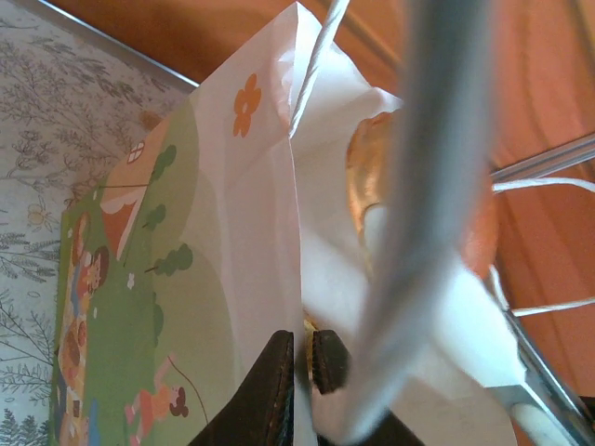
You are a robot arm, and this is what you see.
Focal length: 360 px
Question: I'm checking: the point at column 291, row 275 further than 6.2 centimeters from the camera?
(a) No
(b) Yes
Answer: (b) Yes

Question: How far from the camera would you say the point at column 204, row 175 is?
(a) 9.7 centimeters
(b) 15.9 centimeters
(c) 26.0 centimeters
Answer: (b) 15.9 centimeters

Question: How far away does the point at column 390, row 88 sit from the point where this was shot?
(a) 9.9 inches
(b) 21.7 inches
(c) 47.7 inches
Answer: (b) 21.7 inches

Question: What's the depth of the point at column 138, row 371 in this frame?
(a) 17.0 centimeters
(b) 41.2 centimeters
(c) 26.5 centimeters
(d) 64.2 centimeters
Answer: (a) 17.0 centimeters

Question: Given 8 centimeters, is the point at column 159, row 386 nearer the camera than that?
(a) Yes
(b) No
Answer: (b) No

